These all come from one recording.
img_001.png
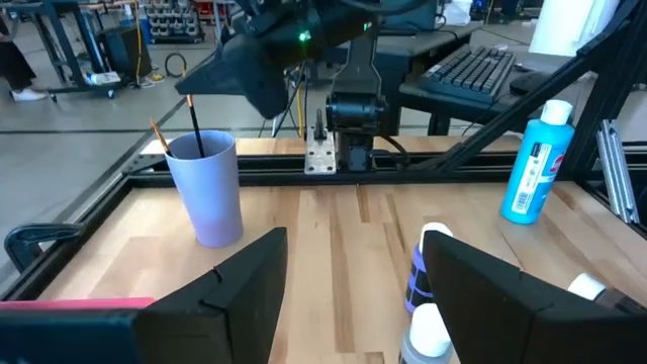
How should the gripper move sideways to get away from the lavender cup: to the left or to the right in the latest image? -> right
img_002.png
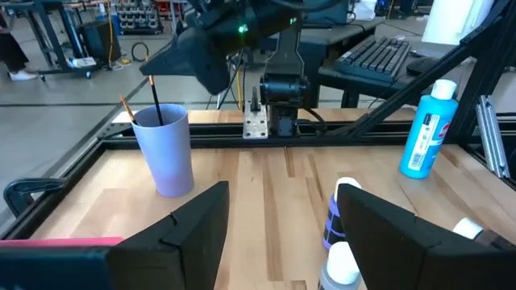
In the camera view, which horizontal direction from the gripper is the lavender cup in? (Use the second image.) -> left
